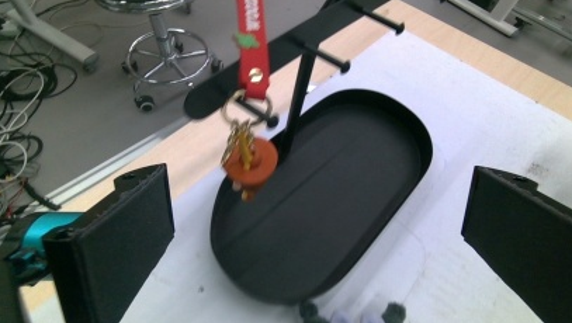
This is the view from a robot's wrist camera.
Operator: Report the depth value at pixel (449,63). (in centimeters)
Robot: 50
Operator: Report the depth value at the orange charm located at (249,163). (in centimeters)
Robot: 21
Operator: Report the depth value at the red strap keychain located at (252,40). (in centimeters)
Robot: 17
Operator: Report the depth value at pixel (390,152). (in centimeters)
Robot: 39
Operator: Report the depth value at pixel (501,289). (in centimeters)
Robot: 31
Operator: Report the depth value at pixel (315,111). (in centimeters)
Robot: 39
